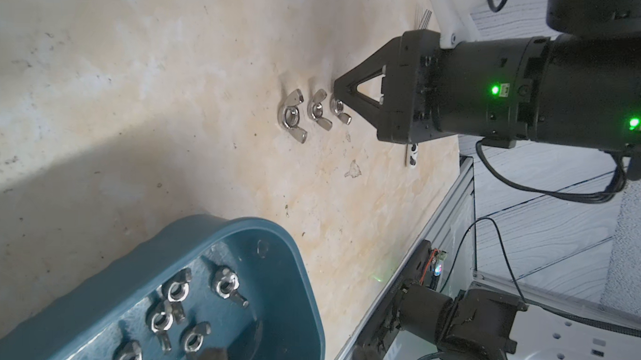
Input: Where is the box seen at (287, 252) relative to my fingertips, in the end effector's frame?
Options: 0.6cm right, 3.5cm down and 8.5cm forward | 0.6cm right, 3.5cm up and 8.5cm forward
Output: 0.6cm right, 3.5cm down and 8.5cm forward
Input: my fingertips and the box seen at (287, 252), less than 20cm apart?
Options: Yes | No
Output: Yes
